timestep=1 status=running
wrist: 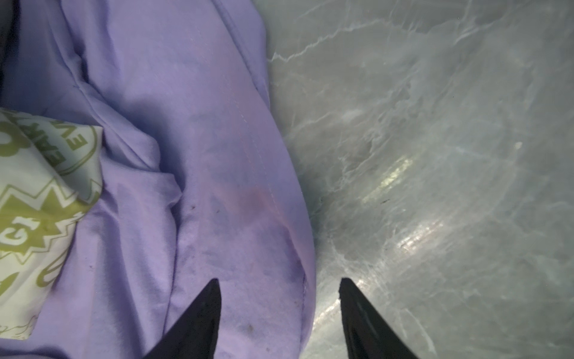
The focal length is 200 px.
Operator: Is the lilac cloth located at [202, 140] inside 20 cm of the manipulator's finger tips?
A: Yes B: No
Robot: A
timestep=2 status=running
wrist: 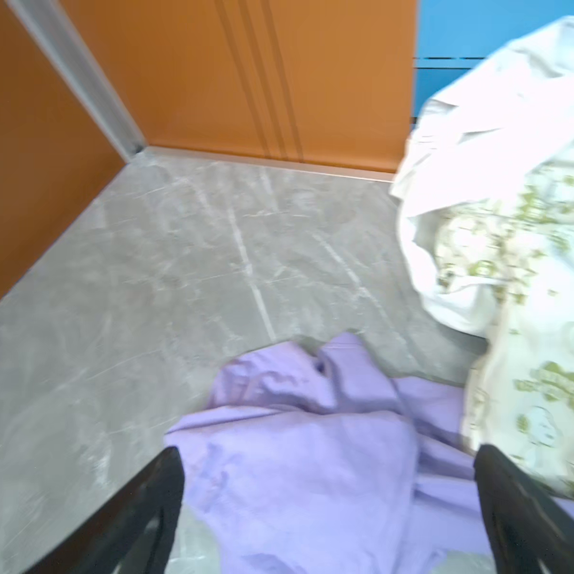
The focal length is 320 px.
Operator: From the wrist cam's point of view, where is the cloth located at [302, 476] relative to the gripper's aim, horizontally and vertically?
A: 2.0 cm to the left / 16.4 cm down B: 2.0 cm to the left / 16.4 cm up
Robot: A
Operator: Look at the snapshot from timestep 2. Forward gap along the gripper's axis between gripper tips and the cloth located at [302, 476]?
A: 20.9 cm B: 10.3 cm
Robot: B
